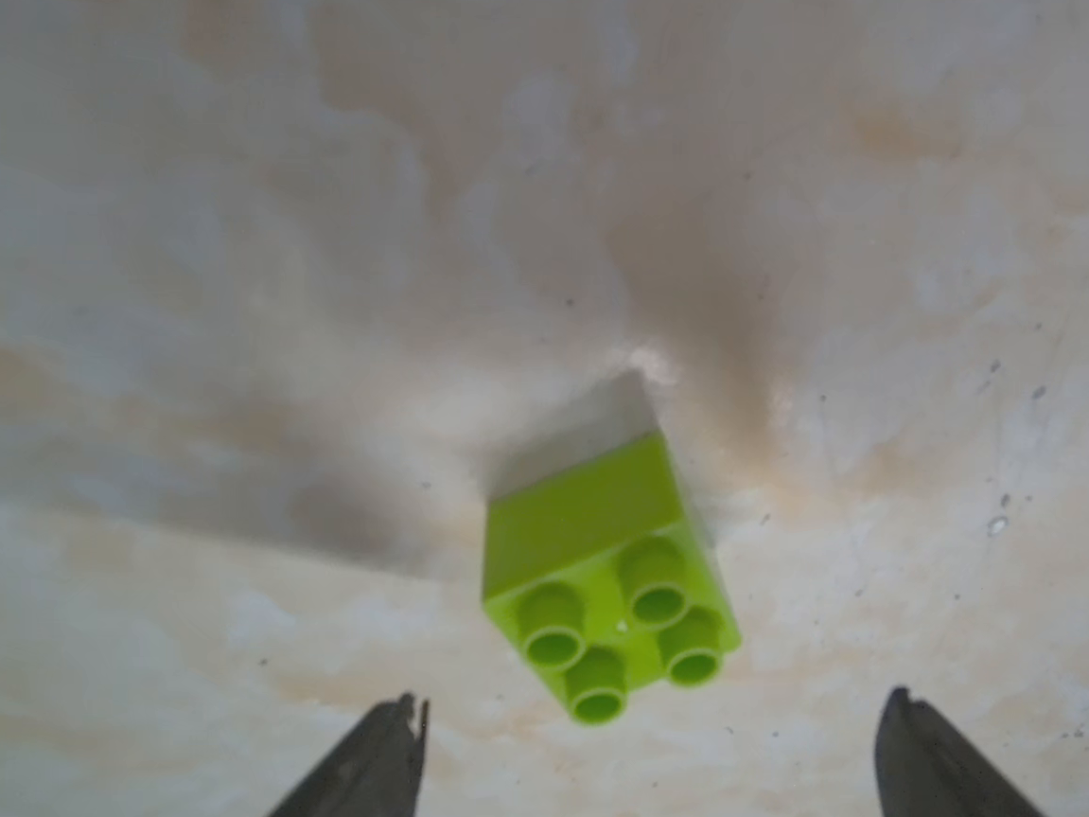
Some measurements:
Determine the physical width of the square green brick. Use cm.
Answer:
3.1cm, roughly.
